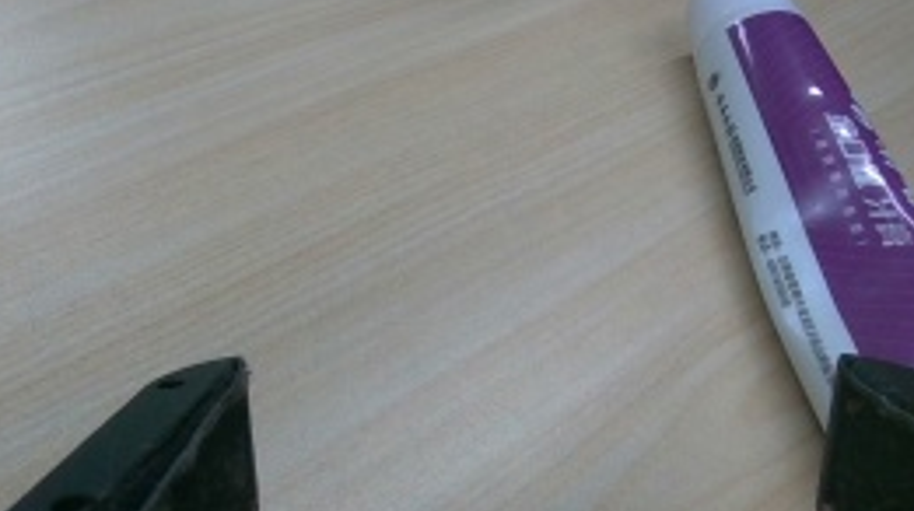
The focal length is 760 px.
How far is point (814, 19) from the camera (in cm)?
24.6
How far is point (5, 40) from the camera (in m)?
0.185
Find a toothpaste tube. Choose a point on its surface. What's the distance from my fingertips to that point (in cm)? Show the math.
Where the fingertips would meet: at (544, 393), depth ≈ 11.4 cm
Toothpaste tube: at (838, 218), depth ≈ 16.1 cm
Forward = object depth − fingertip depth = 16.1 − 11.4 = 4.7 cm
Right of the fingertips ≈ 6.7 cm
Down from the fingertips ≈ -3.4 cm
Straight-line distance = √(forward² + right² + down²) = √(4.7² + 6.7² + (-3.4)²) = 8.9 cm
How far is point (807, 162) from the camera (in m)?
0.169
